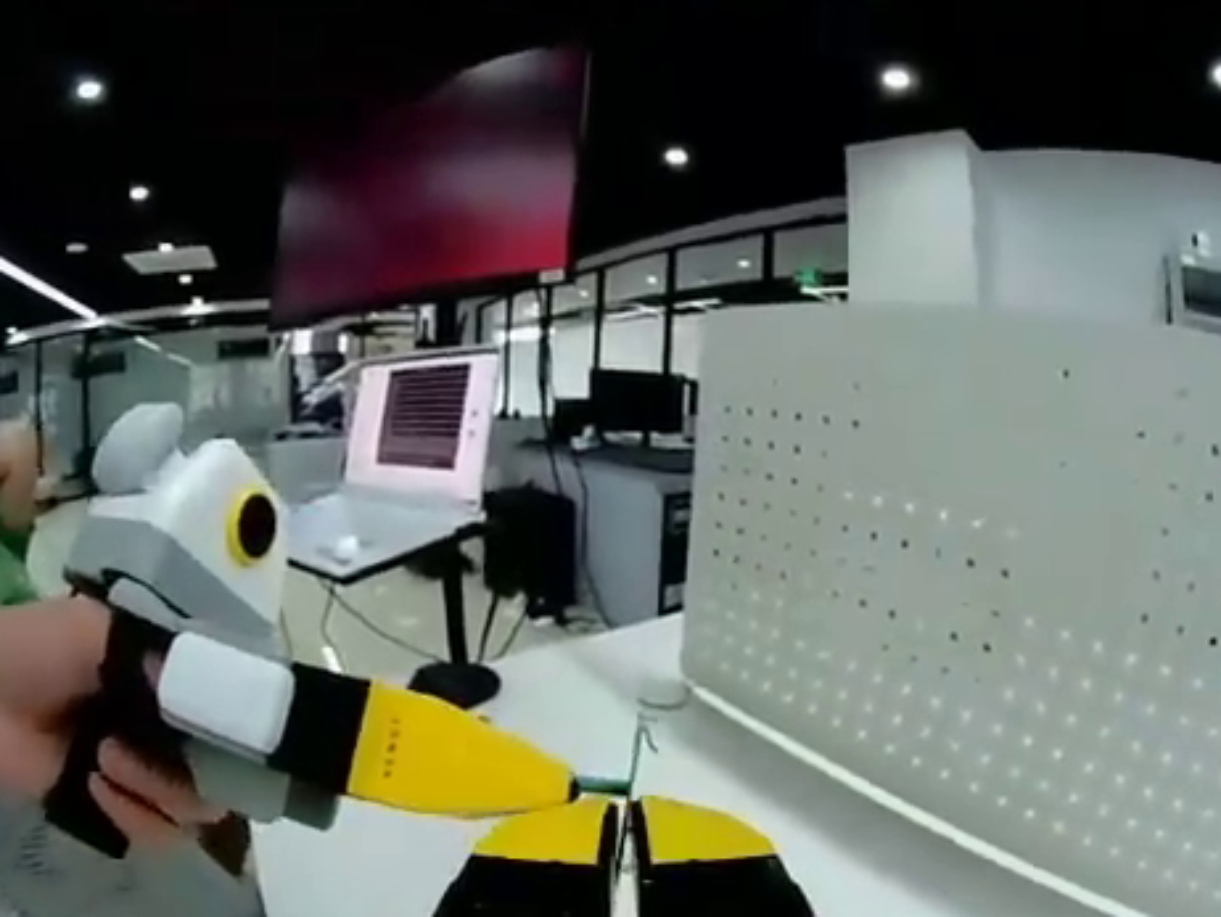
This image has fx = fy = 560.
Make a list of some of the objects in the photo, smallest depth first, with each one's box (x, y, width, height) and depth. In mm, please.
1. large wall-mounted screen: [272, 48, 315, 280]; 571 mm
2. white laptop: [288, 346, 212, 233]; 801 mm
3. black office chair: [484, 486, 92, 138]; 2609 mm
4. black computer monitor: [589, 370, 95, 66]; 2878 mm
5. black computer monitor: [547, 399, 48, 45]; 2913 mm

